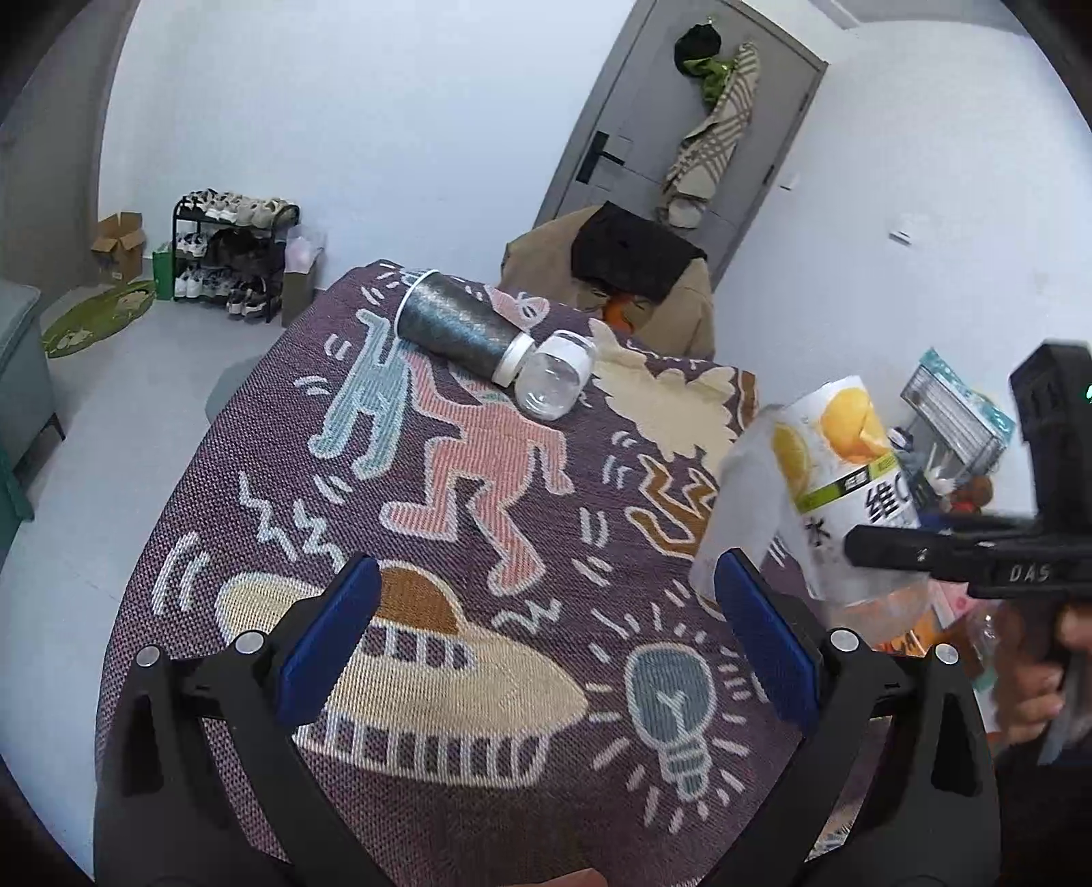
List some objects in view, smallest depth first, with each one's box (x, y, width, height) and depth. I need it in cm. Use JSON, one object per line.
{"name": "dark glitter tumbler", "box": [394, 270, 140, 118], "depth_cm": 40.7}
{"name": "black cloth", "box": [571, 202, 135, 102], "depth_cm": 99.7}
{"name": "beige chair", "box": [499, 206, 215, 153], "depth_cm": 105.3}
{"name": "shoe", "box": [251, 201, 23, 28], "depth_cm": 122.5}
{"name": "gray door", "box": [540, 0, 285, 285], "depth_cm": 138.2}
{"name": "shoe", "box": [214, 271, 24, 31], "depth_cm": 139.8}
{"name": "shoe", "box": [226, 287, 27, 28], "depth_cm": 141.6}
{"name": "cardboard box", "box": [281, 263, 36, 65], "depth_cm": 149.4}

